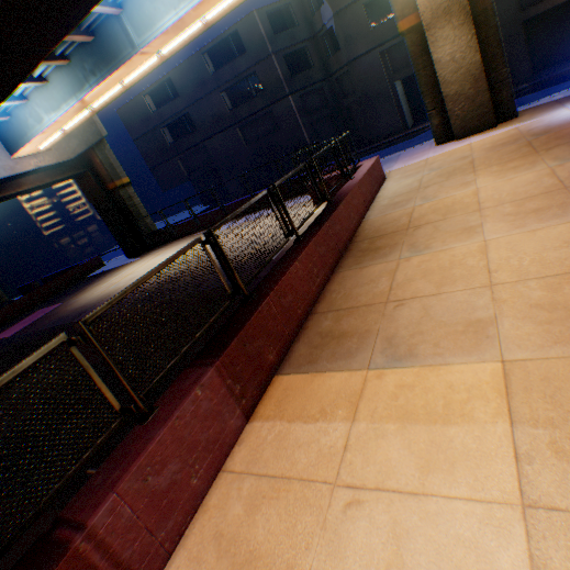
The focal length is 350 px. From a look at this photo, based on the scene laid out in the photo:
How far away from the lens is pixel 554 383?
10.6 feet

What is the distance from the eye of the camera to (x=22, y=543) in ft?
15.5

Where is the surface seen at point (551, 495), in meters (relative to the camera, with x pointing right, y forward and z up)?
(1.92, 2.55, -1.50)

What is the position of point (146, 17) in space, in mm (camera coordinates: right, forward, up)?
(-4641, 11405, 9052)

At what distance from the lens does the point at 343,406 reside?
13.7 ft

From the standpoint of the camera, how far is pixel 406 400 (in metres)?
3.85

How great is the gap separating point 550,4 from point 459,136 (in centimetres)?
1325

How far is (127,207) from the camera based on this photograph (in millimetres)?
23593

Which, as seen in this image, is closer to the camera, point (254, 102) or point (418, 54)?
point (418, 54)

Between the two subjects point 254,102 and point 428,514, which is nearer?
point 428,514

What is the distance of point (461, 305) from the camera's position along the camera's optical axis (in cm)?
475

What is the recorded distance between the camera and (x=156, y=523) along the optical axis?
3.52m

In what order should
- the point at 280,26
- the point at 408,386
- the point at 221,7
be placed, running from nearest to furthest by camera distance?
1. the point at 408,386
2. the point at 221,7
3. the point at 280,26

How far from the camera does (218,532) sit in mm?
3574

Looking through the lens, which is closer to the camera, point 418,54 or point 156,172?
point 418,54

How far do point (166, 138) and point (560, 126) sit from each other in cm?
3109

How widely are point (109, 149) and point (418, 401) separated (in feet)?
82.7

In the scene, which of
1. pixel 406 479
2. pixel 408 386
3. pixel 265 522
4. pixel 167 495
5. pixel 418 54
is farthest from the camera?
pixel 418 54

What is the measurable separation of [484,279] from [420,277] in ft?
3.48

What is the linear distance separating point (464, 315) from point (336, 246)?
12.8ft

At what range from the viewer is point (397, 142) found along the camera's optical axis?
74.1 feet

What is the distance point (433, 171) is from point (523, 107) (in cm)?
781

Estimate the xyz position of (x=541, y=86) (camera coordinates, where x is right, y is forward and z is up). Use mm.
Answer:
(14212, 18000, 10985)
